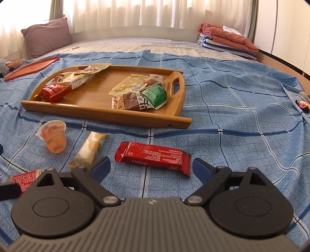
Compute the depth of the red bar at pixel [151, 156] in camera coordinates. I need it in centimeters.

Estimated at 16.5 cm.

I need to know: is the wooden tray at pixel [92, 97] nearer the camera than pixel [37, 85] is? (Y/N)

Y

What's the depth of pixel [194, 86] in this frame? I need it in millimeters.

Depth: 340 mm.

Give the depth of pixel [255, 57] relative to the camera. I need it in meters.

Close to 0.985 m.

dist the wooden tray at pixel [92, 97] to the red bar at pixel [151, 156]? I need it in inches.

Just about 7.5 in.

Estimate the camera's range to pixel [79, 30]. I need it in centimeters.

The camera is 131.0 cm from pixel [79, 30].

